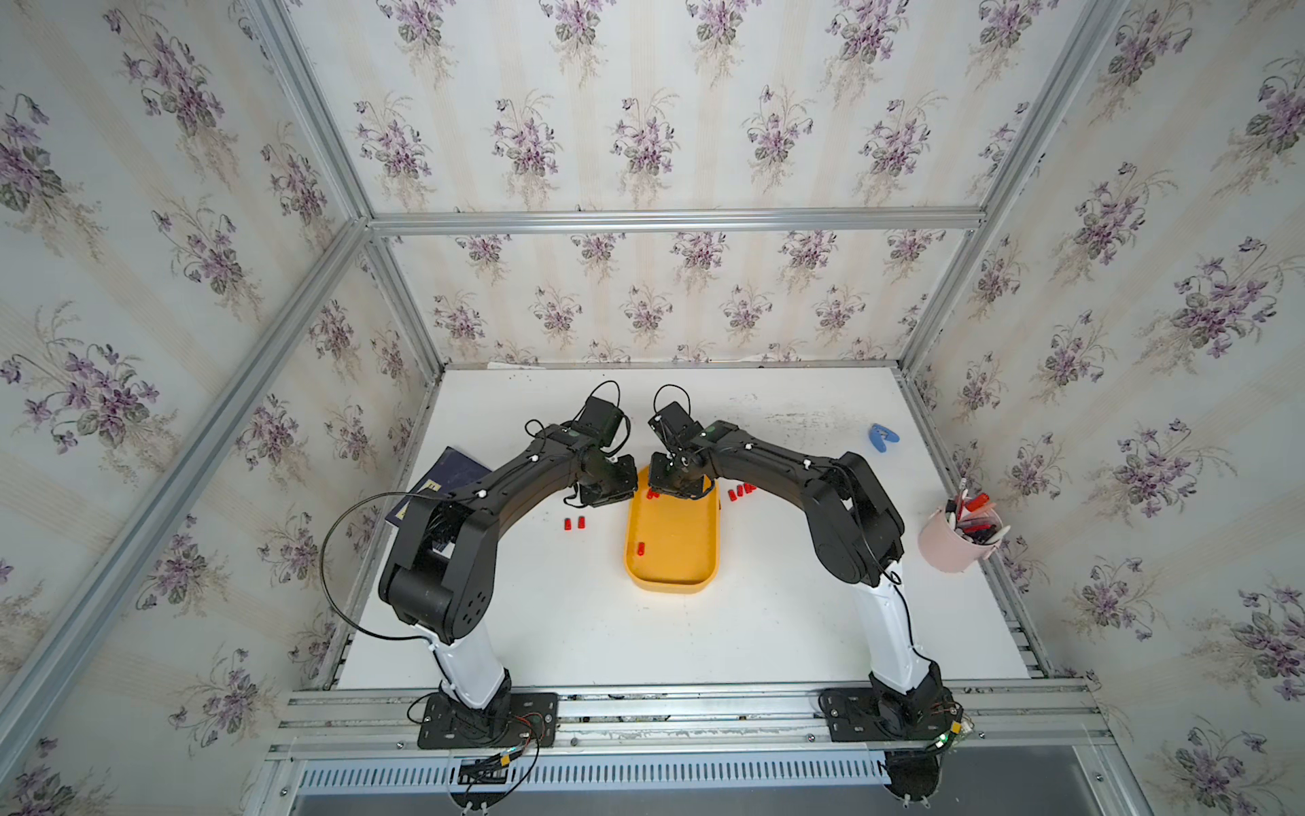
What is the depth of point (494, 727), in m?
0.659
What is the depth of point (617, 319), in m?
1.172
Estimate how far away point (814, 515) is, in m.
0.561
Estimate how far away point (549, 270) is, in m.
1.075
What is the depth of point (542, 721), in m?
0.740
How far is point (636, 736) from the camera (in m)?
0.738
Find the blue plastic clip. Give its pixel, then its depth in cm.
(878, 434), 108.4 cm
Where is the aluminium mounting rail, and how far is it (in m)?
(1014, 716), 0.766 m
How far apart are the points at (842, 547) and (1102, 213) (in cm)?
70.0
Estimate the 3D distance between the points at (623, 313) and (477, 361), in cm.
39.7
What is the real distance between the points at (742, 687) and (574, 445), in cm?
47.1
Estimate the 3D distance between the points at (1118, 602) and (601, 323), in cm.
105.2
